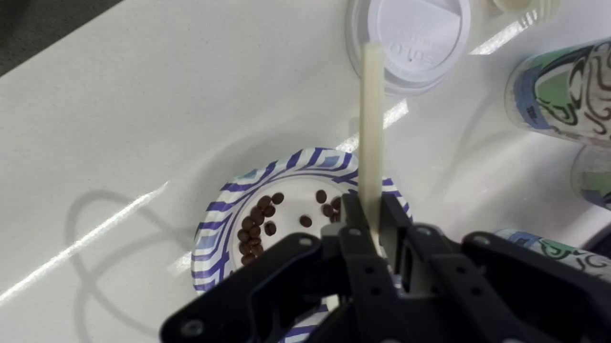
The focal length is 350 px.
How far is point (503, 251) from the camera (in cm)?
11.3
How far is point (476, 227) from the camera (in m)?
0.300
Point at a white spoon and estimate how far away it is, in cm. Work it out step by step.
Position in the image: (371, 119)
Opposite edges: (359, 144), (382, 144)
Span in the image = 382 − 359 = 23 px
Physical span ≈ 1.1 cm
Distance = focal length × physical span / span in the image = 350 × 1.1 / 23 = 16.7 cm
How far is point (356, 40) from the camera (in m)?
0.229
